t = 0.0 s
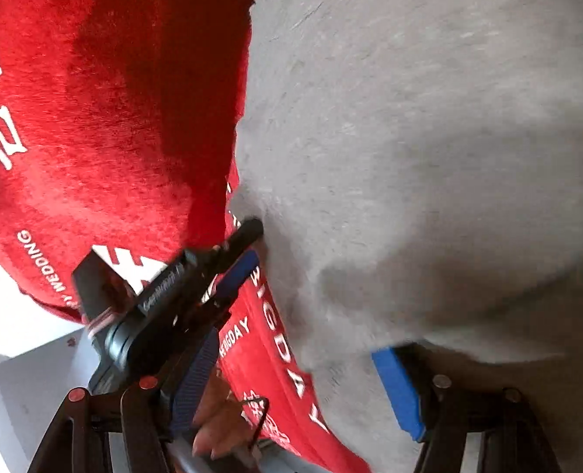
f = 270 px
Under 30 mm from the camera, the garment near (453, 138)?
no
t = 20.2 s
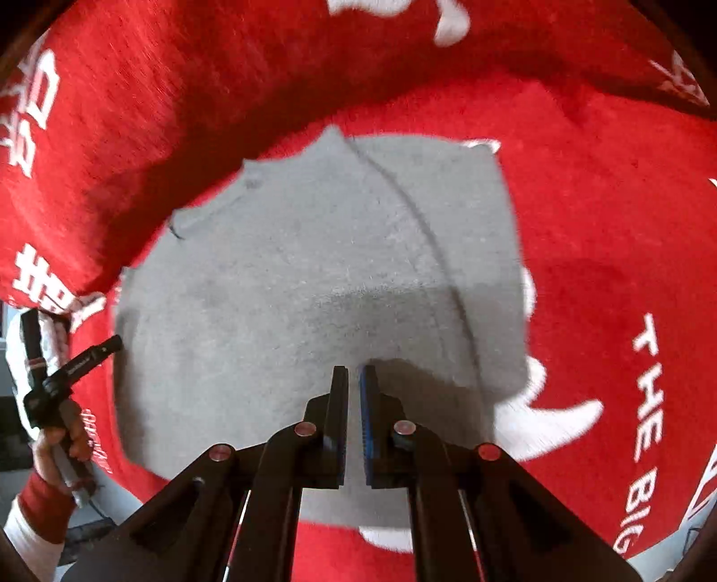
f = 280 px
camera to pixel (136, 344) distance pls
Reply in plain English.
Approximately 256 mm.
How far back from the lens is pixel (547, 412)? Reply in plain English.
Its depth is about 121 mm.
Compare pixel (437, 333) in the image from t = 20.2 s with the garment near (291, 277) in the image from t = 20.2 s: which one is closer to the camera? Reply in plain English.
The closer one is pixel (437, 333) in the image from t = 20.2 s.
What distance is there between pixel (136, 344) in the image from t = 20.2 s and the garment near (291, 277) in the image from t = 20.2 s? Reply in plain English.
roughly 238 mm
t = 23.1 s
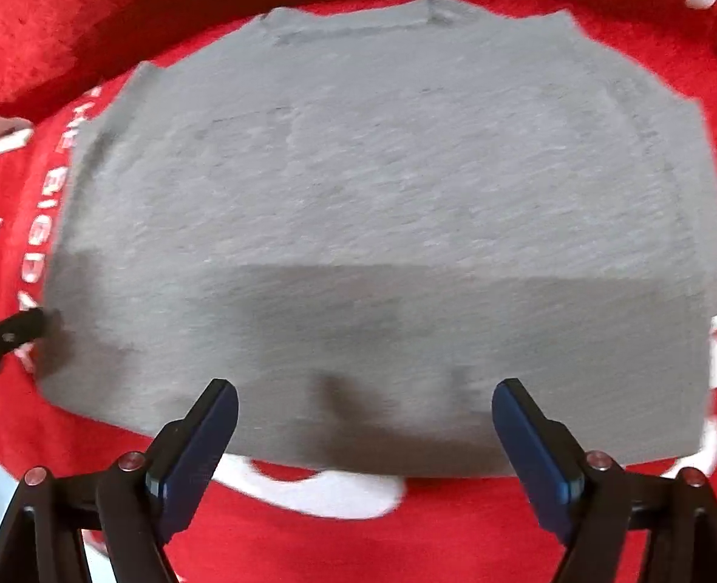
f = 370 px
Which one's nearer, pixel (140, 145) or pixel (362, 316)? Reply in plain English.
Pixel (362, 316) is nearer.
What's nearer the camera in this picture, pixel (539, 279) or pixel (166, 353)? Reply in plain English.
Should be pixel (539, 279).
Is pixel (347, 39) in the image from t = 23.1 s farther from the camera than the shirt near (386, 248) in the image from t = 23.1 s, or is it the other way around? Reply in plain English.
My answer is pixel (347, 39) in the image from t = 23.1 s.
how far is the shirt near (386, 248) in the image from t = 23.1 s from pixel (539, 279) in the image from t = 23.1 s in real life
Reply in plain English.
I get 76 mm.
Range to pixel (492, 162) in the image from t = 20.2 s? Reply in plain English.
Pixel (492, 162) in the image from t = 20.2 s sits about 155 mm away.
